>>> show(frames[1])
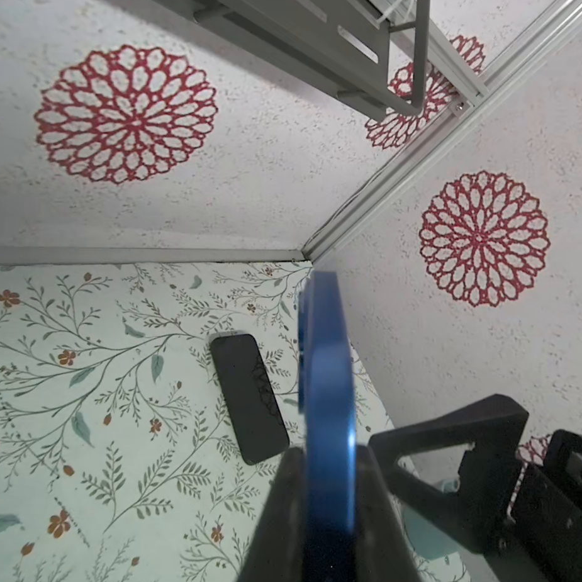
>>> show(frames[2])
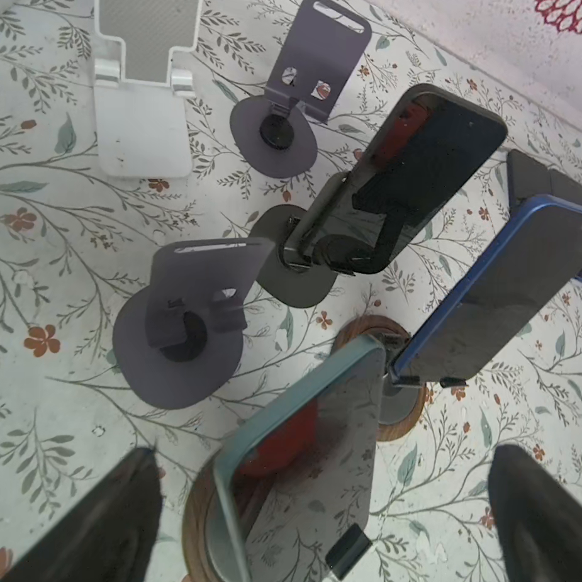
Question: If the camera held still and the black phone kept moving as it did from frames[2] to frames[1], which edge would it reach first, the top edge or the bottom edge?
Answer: The bottom edge.

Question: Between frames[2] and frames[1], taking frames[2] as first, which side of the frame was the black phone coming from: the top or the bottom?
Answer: The top.

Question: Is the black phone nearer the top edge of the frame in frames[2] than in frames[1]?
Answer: Yes.

